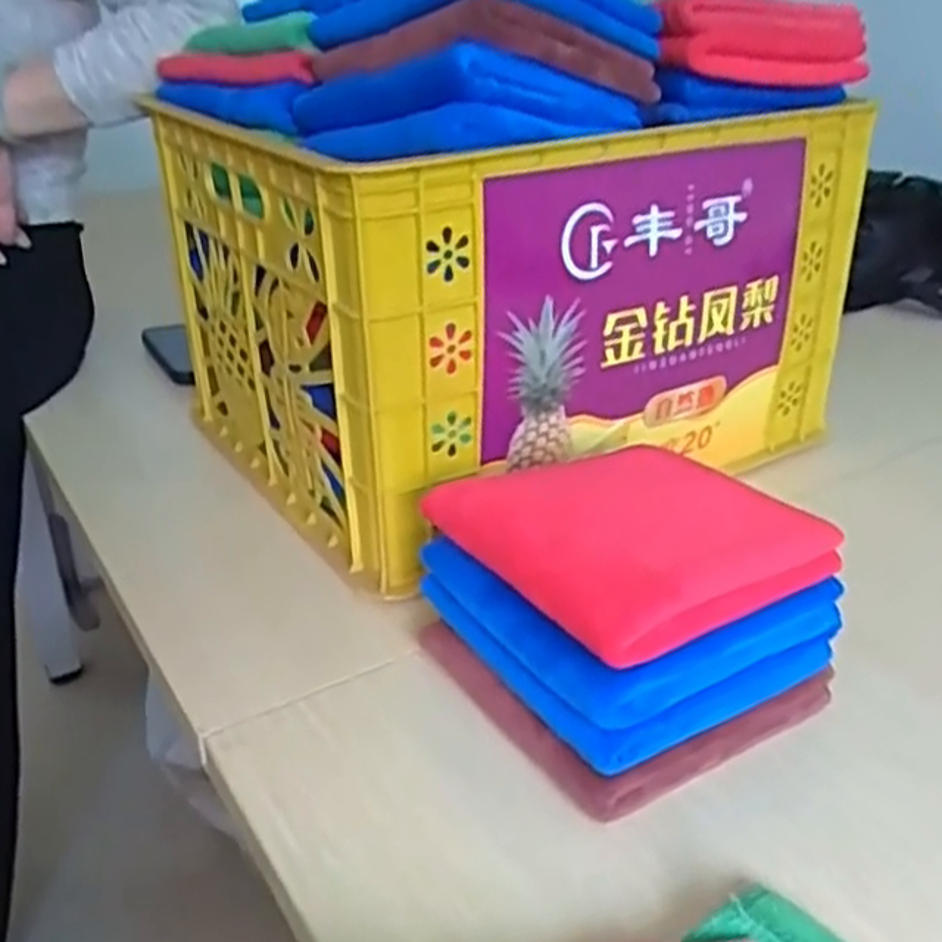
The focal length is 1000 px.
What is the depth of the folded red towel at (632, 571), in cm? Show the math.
Edge pixels: (422, 499), (839, 569)
Physical size ≈ 23.3 cm
Size in the image = √((839 - 422)² + (569 - 499)²) = 423 px
Depth = focal length × physical size / size in the image = 1000 × 23.3 / 423 = 55.1 cm
